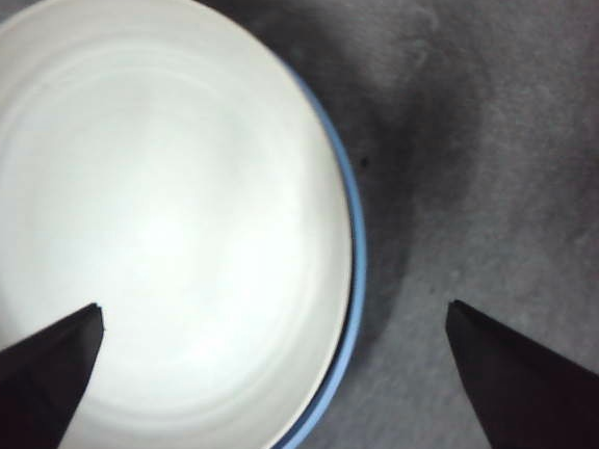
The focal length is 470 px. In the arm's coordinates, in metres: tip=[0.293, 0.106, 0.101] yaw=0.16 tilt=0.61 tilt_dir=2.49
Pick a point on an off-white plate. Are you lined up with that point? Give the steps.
Off-white plate: pixel (140, 217)
Spot straight below the gripper: (334, 295)
Error right in the picture: about -0.098 m
Error up in the picture: about 0.027 m
Picture right, in the arm's axes = (cos(yaw), sin(yaw)) = (cos(0.16), sin(0.16)) = (0.987, 0.159)
Picture up, in the arm's axes = (-sin(yaw), cos(yaw)) = (-0.159, 0.987)
Move = error right * picture right + error up * picture up = -0.098 * (0.987, 0.159) + 0.027 * (-0.159, 0.987) = (-0.101, 0.011) m
Target = tip + move = (0.293, 0.106) + (-0.101, 0.011) = (0.192, 0.117) m
Length of the move = sqrt((-0.101)^2 + 0.011^2) = 0.102 m
Lined up (within 0.02 m)? 0.102 >= 0.02, so no
